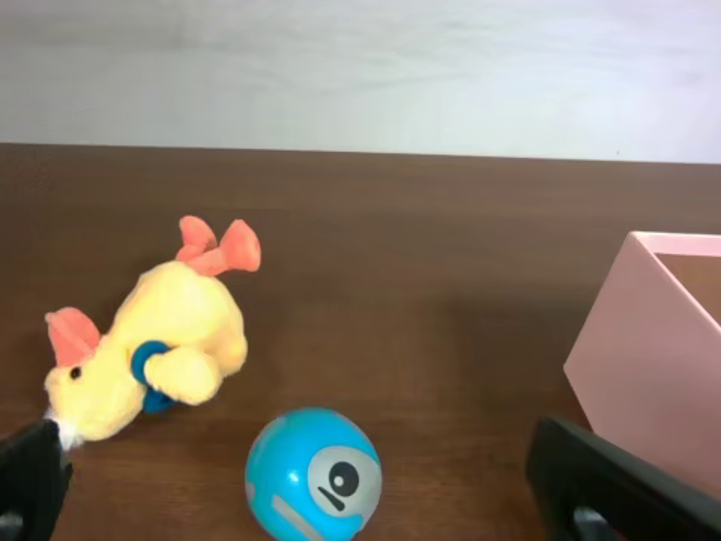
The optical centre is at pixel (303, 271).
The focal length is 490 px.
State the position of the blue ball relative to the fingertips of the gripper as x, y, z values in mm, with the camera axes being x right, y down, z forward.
(5, 46, 91)

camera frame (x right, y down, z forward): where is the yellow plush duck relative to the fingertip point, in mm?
(-68, 7, 164)

